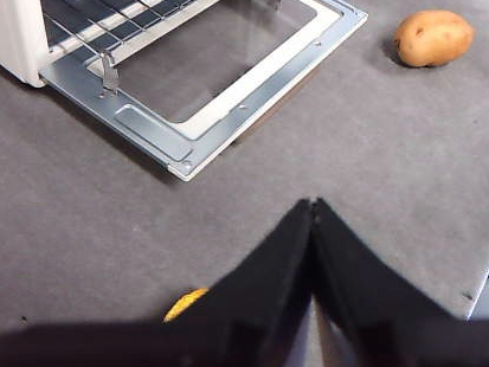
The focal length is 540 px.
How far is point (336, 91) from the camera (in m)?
0.56
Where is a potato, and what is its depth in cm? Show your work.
Location: (436, 38)
Endpoints: (393, 41), (474, 35)
Span in pixels = √((474 − 393)² + (41 − 35)²) = 81 px
Physical span ≈ 9.1 cm
Distance from the camera = focal length × physical span ÷ span in pixels = 540 × 9.1 ÷ 81 = 60.7 cm
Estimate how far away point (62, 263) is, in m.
0.39
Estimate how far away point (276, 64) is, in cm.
50.4
